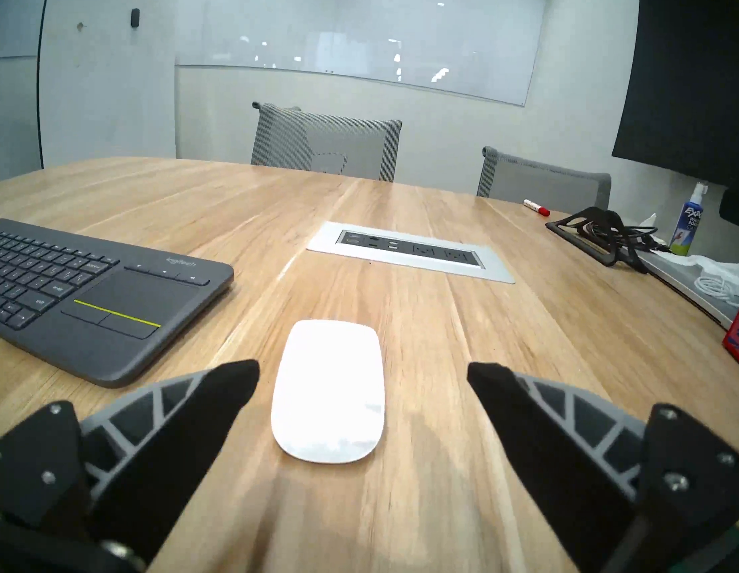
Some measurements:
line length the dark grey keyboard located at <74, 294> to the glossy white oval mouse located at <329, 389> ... 20 centimeters
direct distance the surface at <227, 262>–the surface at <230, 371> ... 24 centimeters
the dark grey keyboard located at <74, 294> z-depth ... 20 centimeters
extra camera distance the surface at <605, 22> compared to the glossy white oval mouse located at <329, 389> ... 109 centimeters
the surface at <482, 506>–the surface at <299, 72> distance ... 286 centimeters
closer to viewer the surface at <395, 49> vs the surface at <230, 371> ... The surface at <230, 371>
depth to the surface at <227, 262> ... 32 centimeters
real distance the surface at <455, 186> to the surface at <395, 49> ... 113 centimeters
